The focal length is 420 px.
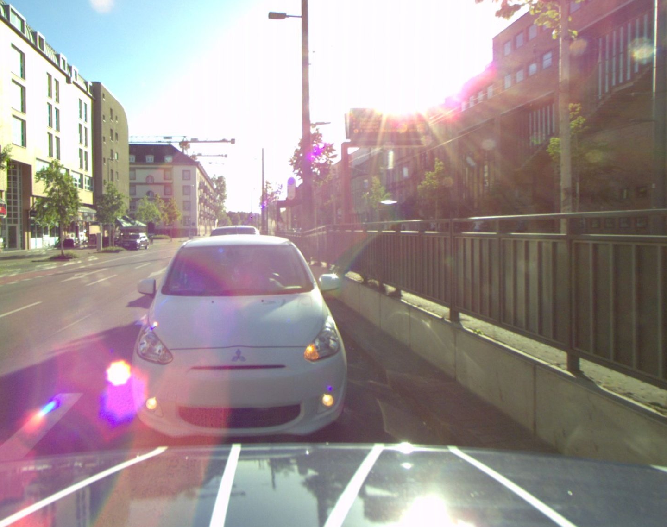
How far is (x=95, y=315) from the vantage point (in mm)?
7975

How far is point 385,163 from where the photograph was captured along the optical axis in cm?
8157

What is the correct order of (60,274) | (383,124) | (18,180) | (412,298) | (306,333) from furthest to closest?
(18,180)
(60,274)
(383,124)
(412,298)
(306,333)

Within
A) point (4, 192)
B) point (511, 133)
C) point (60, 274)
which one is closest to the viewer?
point (60, 274)

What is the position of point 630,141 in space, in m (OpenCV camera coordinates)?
(19.62, -8.60, 33.99)

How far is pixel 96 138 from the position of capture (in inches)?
1776

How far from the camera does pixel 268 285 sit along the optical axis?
15.6ft

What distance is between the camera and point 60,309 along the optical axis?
27.7 feet

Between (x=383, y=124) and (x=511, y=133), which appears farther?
(x=511, y=133)

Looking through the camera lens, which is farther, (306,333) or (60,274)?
(60,274)

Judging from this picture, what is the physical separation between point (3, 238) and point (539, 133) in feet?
159

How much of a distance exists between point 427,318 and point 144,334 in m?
3.27

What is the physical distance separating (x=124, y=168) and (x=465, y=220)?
4595cm

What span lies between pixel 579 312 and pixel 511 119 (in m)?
49.8

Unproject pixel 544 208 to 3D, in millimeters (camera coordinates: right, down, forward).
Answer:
(18194, -5150, 43305)

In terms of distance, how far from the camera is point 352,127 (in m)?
8.69

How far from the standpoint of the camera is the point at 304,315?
3.51 m

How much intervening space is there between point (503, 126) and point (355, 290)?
150 ft

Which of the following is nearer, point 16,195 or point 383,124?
point 383,124

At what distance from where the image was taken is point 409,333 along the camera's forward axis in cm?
496

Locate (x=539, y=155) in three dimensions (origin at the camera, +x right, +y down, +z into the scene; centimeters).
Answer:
(1879, -1051, 4538)

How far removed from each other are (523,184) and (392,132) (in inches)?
1719

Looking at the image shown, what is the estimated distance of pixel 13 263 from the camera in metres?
20.3
